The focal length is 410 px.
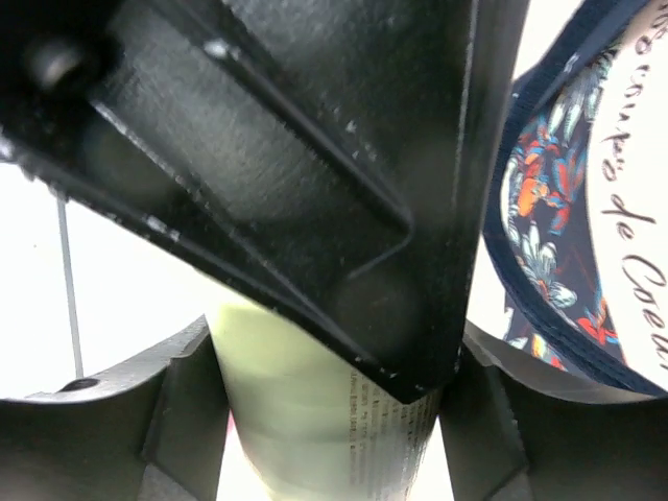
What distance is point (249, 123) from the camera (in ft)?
0.155

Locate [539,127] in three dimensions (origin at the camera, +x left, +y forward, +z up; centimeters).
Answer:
(-13.4, 27.1, 8.5)

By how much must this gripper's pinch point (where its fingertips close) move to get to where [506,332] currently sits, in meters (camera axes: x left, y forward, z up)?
(-0.131, 0.164, -0.040)

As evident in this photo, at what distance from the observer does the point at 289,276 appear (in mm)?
56

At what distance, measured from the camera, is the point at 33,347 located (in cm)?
32.2

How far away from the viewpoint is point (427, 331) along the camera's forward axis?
0.068m

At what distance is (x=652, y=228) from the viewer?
0.496 ft

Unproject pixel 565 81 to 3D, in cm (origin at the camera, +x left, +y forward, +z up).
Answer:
(-12.0, 21.4, 9.2)

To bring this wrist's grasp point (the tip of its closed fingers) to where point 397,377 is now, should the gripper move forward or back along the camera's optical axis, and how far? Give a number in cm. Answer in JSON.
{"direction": "back", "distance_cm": 7.8}

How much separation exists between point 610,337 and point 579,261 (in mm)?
40

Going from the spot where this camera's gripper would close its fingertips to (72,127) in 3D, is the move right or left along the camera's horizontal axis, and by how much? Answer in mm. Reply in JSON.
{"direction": "left", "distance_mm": 27}

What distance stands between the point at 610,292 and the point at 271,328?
180 millimetres

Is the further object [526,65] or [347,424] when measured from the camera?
[526,65]

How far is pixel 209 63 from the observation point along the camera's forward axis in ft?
0.144

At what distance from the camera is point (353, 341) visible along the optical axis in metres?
0.063

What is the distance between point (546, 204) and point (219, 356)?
0.747 ft

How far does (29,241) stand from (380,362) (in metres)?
0.362

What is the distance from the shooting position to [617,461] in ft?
0.098

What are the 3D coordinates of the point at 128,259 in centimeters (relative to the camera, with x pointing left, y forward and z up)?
(16.9, 32.8, -0.4)

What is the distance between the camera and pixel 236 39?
4.3 cm

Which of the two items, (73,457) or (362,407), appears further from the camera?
(362,407)

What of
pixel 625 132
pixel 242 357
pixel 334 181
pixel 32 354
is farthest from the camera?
pixel 32 354

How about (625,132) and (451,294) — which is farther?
(625,132)

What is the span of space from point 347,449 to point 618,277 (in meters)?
0.151

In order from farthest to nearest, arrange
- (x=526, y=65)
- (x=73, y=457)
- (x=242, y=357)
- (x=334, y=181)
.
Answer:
(x=526, y=65) → (x=242, y=357) → (x=334, y=181) → (x=73, y=457)

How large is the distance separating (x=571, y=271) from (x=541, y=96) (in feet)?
0.309

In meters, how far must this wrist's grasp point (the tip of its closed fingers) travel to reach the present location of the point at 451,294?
0.087
